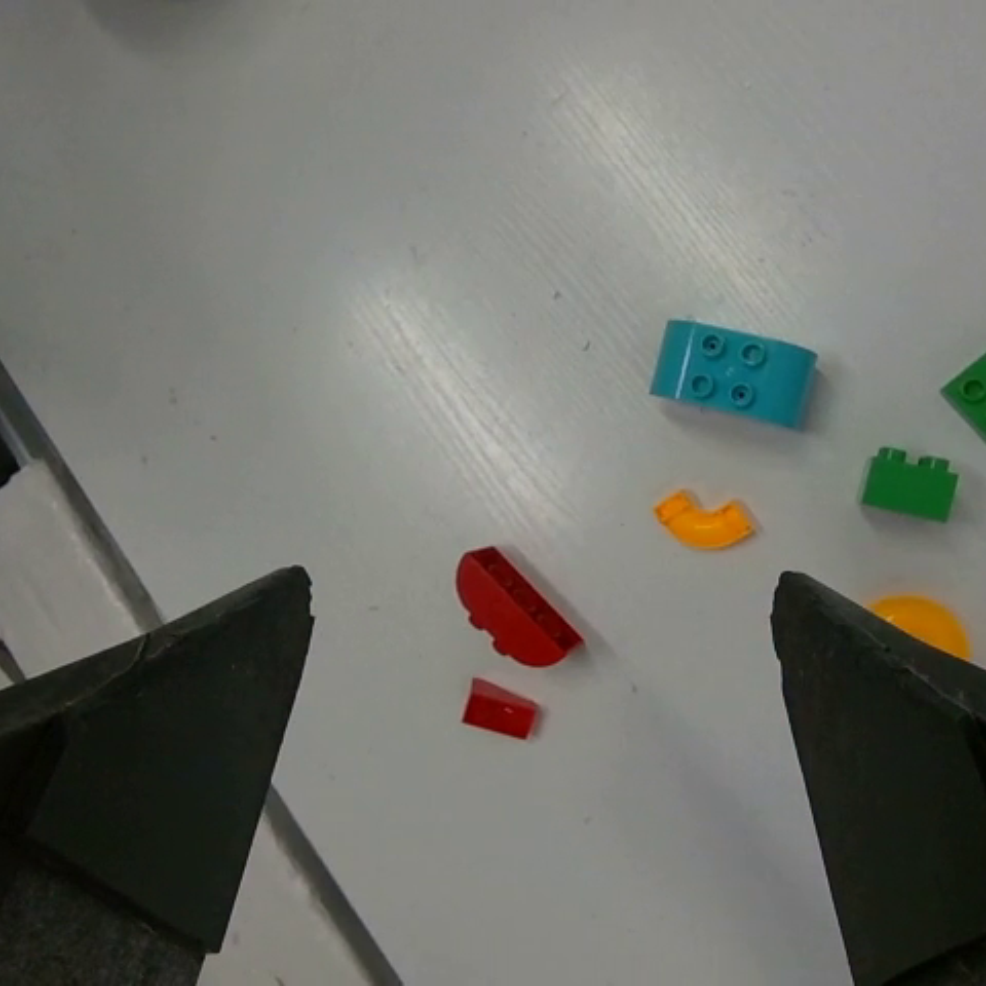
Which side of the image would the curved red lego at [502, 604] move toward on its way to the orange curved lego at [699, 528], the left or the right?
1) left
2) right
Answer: 2
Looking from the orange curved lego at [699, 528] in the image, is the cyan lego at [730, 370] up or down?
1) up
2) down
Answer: 1
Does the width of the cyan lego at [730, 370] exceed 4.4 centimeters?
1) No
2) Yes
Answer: 1
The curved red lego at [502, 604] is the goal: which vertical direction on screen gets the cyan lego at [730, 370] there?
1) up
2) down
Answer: 2
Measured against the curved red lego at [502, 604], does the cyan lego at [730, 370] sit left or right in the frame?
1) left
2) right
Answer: 2
